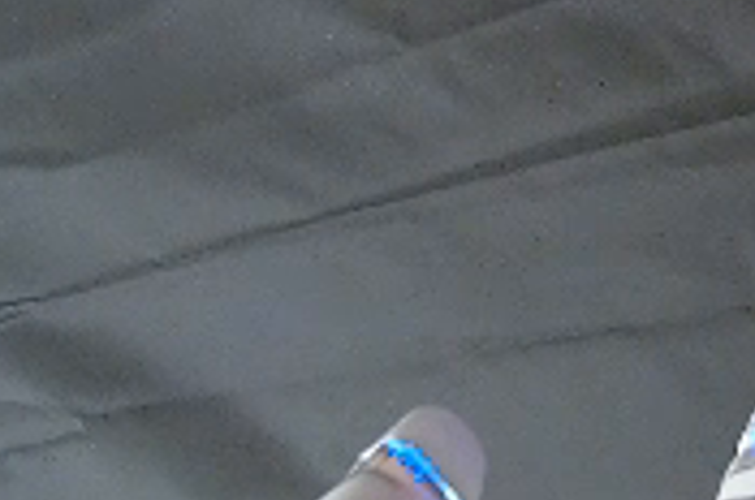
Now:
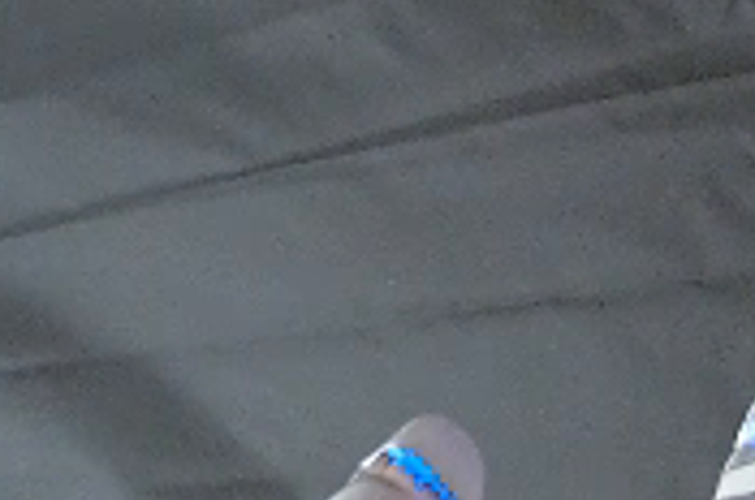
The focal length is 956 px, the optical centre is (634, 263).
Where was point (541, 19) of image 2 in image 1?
[590, 62]
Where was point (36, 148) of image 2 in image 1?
[119, 203]
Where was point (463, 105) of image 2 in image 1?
[519, 147]
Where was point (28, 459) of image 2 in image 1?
[119, 495]
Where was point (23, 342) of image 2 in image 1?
[112, 385]
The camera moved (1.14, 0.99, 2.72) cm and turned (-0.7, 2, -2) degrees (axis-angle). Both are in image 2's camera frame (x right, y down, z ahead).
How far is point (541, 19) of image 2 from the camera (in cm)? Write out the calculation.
Same point in image 1: (590, 62)
Lens distortion: small, but non-square pixels can throw off triangulation
Depth by eye ≈ 57.7 cm
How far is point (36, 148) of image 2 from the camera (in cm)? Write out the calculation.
Same point in image 1: (119, 203)
Lens distortion: small, but non-square pixels can throw off triangulation
Depth by eye ≈ 63.9 cm
